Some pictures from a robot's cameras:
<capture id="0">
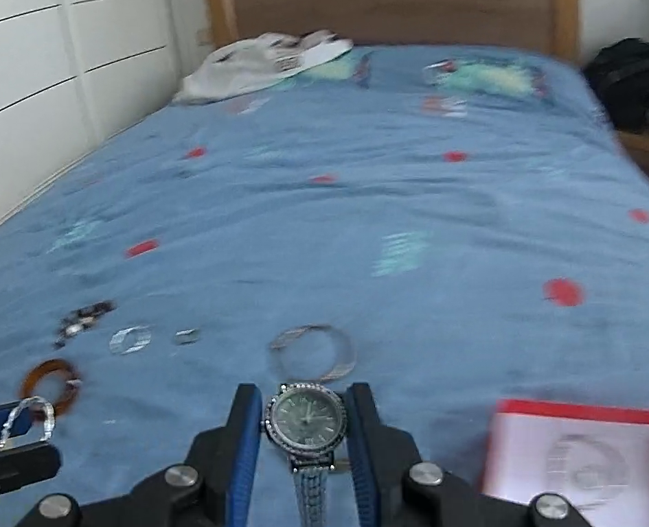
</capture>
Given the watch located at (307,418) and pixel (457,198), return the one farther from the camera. Pixel (457,198)
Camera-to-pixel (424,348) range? 37.5 cm
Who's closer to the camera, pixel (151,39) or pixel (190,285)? Pixel (190,285)
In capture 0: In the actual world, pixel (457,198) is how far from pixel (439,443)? 40.4 cm
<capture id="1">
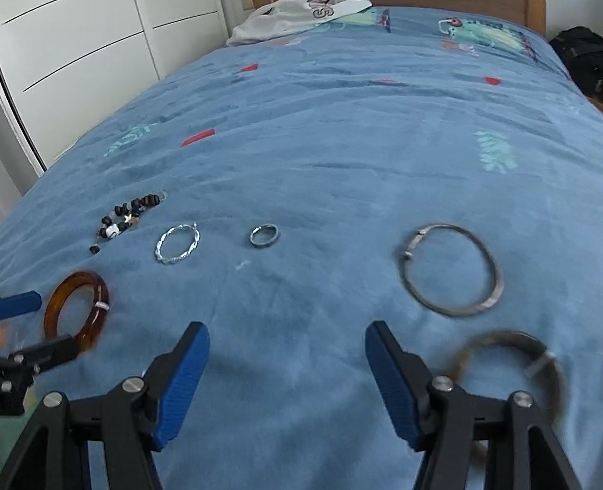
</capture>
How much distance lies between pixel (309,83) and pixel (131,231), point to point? 35.7 cm
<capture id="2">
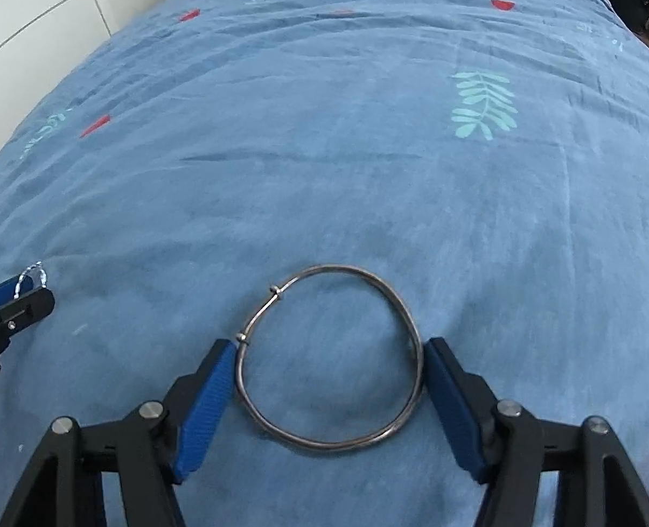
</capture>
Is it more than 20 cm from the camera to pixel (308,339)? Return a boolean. False
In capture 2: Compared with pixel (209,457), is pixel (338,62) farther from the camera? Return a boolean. True
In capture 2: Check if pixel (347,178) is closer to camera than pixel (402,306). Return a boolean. False
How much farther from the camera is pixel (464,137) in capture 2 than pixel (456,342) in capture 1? 3.4 cm
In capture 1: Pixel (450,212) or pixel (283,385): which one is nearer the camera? Pixel (283,385)
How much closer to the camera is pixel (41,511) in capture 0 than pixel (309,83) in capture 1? 37.3 cm
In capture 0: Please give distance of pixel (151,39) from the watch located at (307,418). 202.2 cm
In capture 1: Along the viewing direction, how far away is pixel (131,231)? 23.9 cm
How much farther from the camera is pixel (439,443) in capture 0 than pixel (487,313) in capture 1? 14.6 cm
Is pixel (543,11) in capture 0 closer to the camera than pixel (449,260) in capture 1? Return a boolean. False
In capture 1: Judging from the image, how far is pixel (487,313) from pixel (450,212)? 8.5 cm
